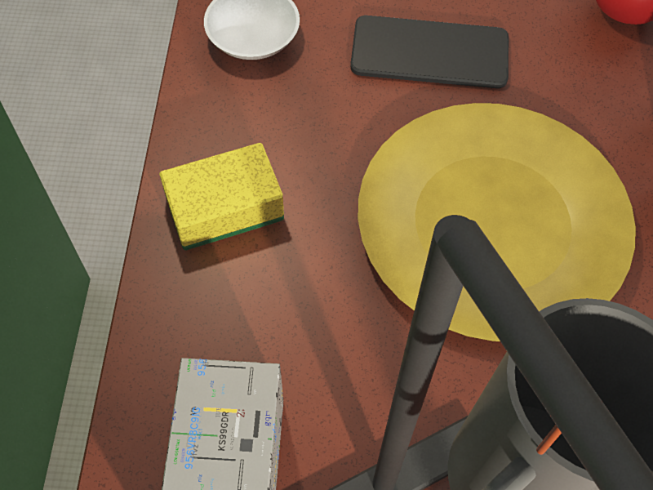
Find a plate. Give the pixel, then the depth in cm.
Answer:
(511,196), 73.9 cm

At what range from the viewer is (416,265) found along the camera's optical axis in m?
0.699

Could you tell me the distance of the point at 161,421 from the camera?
2.114 ft

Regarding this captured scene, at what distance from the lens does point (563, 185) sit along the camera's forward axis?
742 mm

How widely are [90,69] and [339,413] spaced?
1501 mm

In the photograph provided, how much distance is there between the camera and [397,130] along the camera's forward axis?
0.776 metres

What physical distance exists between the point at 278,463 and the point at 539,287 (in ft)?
0.819

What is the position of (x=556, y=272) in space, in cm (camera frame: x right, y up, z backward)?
(18.7, -2.2, -70.4)

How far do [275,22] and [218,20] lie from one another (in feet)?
0.178

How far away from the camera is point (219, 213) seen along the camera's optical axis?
68.7cm

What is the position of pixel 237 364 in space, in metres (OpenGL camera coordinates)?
(-0.060, -0.080, -0.583)

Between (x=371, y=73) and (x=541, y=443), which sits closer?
(x=541, y=443)

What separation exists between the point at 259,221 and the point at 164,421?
0.179m

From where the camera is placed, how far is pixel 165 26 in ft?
6.605

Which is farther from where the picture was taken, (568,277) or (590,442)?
(568,277)

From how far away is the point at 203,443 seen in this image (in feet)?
1.826

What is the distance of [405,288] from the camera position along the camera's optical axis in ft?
2.242

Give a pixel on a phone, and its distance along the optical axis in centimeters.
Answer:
(430, 51), 81.0 centimeters
